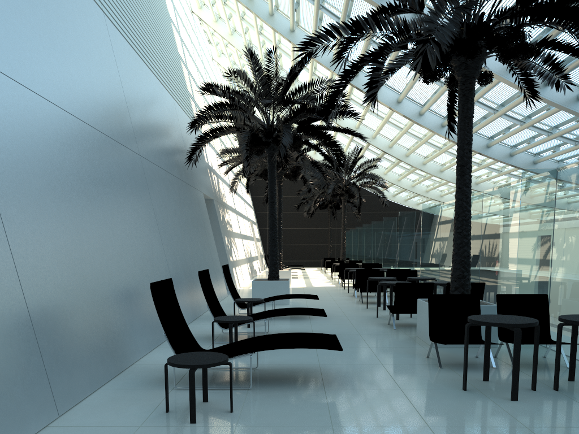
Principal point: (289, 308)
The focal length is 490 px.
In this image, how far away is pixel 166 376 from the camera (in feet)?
14.8

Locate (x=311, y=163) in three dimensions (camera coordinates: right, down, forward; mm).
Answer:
(819, -5460, 18539)

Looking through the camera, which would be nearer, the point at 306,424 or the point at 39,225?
the point at 306,424

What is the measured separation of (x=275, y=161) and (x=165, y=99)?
126 inches

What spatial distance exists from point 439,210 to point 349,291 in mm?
5178

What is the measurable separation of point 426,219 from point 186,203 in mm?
6157

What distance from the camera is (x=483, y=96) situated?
15812 mm

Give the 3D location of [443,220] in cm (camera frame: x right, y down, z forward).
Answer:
(395, -227, 1263)

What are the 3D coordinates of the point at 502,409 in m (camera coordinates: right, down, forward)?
(2.00, 0.95, 4.64)

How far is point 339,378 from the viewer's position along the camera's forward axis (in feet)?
18.8

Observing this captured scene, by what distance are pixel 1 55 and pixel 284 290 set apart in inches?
352

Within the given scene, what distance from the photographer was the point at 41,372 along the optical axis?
4.32m

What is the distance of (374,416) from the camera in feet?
14.6

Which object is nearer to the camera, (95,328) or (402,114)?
(95,328)

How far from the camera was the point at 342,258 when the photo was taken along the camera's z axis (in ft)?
87.5

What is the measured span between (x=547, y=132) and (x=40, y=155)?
15875 mm

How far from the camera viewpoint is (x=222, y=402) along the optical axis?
4881mm

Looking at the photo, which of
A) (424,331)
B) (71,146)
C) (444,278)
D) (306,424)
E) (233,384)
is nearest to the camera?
(306,424)

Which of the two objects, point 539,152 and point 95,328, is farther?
point 539,152

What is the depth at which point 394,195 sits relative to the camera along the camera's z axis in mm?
36252

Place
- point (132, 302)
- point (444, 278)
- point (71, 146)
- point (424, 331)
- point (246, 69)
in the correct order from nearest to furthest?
point (71, 146) → point (132, 302) → point (424, 331) → point (444, 278) → point (246, 69)

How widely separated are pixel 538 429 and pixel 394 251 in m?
14.9

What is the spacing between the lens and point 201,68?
22746 millimetres
